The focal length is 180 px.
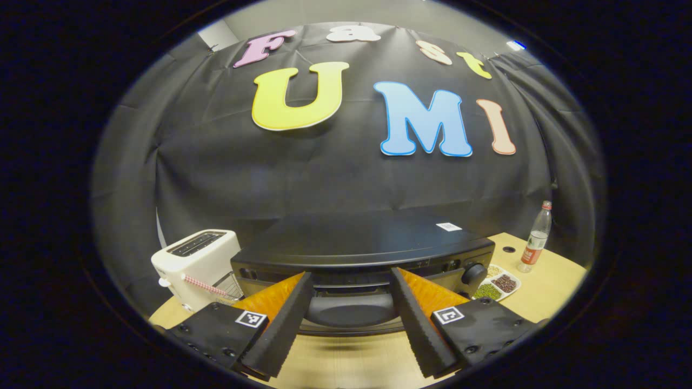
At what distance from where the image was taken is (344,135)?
0.51m

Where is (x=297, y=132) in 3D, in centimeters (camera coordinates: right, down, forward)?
(-15.2, -23.3, 49.5)

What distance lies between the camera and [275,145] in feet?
1.66

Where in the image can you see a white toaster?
(194, 261)

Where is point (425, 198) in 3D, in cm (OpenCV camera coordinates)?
(26.1, 0.1, 52.5)

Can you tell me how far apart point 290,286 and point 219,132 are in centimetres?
67.5

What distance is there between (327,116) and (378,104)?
0.614 ft

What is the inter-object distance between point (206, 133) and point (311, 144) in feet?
1.51

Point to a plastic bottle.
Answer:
(535, 237)

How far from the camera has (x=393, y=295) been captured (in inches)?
4.65

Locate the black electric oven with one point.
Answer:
(357, 243)

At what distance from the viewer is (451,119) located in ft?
1.67

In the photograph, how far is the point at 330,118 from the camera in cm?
49.9

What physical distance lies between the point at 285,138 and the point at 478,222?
0.78 metres

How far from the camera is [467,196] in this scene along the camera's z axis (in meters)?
0.53

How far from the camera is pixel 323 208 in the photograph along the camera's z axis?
1.723 ft

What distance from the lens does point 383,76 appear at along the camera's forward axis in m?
0.48
